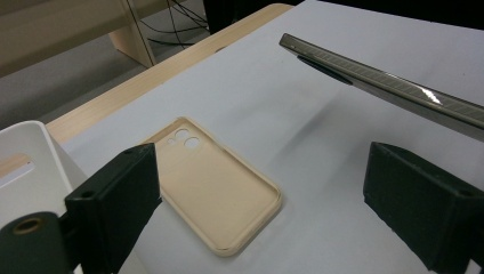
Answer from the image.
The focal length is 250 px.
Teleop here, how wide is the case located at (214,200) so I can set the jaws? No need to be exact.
About 8cm

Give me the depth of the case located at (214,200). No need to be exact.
About 24cm

